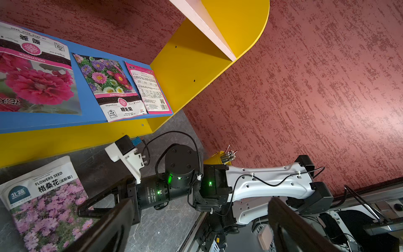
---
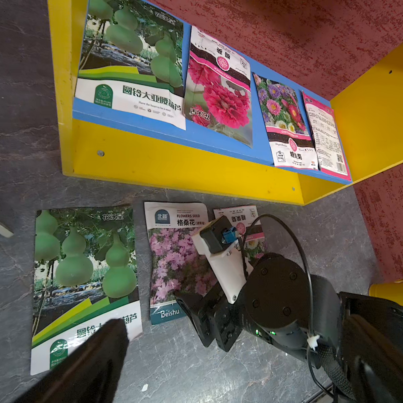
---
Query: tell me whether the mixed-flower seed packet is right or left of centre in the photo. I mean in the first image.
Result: Left.
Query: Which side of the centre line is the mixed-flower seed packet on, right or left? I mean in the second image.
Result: Right.
